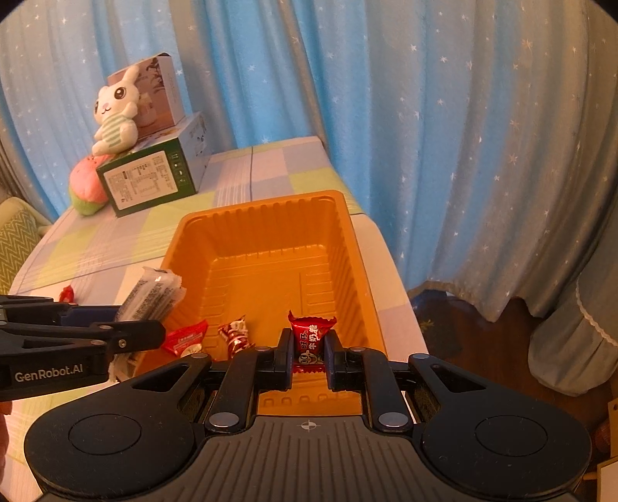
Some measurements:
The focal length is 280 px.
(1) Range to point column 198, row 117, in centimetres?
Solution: ~62.4cm
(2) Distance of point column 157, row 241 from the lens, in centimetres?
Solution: ~45.2cm
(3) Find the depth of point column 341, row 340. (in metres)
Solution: ~0.276m
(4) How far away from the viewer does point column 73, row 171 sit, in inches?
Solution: ~21.0in
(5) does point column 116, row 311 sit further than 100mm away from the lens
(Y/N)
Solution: Y
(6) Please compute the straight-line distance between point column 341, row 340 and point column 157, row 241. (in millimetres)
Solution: ~360mm
